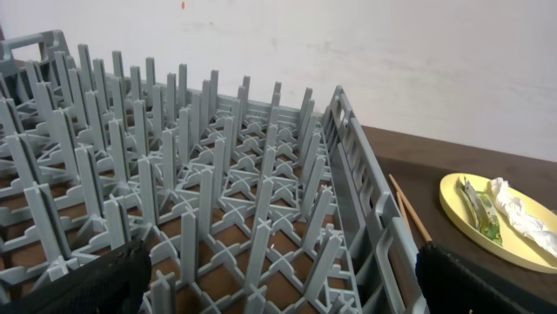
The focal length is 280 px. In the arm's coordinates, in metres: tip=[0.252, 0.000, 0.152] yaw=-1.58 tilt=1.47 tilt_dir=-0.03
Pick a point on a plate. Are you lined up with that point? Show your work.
Plate: pixel (519, 251)
Spot straight below the gripper: below the picture
Gap right in the picture ≈ 0.344 m
Gap up in the picture ≈ 0.180 m
Picture right, in the arm's axes = (cos(yaw), sin(yaw)) = (cos(-1.58), sin(-1.58)) = (-0.009, -1.000)
Picture up, in the arm's axes = (-sin(yaw), cos(yaw)) = (1.000, -0.009)
Move = gap right * picture right + gap up * picture up = 0.344 * (-0.009, -1.000) + 0.180 * (1.000, -0.009) = (0.177, -0.346) m
Target = tip + move = (0.252, 0.000) + (0.177, -0.346) = (0.429, -0.346) m
Length of the move = sqrt(0.177^2 + (-0.346)^2) = 0.389 m
Lined up (within 0.02 m)? 0.389 >= 0.02, so no
